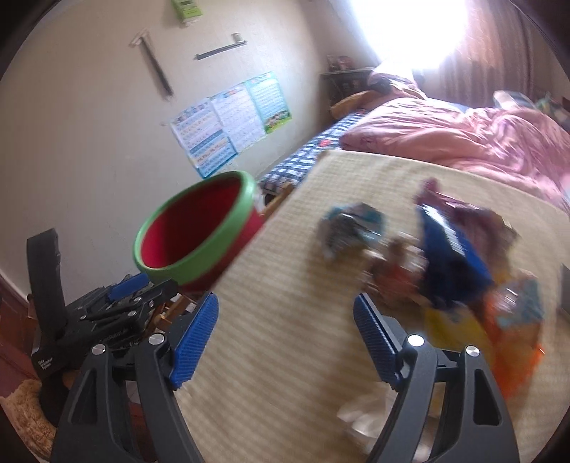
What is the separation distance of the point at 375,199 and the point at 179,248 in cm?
39.7

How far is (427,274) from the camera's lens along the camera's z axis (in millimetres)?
154

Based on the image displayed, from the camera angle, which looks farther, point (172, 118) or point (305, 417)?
point (172, 118)

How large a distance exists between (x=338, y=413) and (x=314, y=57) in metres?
3.035

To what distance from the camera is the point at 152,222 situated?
0.379 meters

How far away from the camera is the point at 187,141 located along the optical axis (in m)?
1.415

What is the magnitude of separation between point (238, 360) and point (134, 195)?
1.526 metres

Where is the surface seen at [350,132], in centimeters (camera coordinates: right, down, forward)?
(31.9, -53.2, 95.0)

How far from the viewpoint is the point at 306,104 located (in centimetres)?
216.8

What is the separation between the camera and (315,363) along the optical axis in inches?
7.12

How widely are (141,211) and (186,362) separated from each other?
1629mm

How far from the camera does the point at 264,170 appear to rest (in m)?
2.076

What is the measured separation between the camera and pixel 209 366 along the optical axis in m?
0.205

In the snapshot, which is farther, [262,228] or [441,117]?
[441,117]

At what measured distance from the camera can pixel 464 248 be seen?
0.452 ft

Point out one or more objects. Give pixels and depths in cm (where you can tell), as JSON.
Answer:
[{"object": "orange bag", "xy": [513, 321]}, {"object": "yellow checked mat", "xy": [278, 374], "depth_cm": 18.3}, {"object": "blue-white wrapper", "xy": [352, 224], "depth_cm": 23.7}, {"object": "dark blue wrapper", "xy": [449, 256], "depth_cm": 14.1}]

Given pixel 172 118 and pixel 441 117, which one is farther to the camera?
pixel 172 118

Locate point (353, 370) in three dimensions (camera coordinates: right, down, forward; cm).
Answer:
(6.1, 11.6, 16.5)
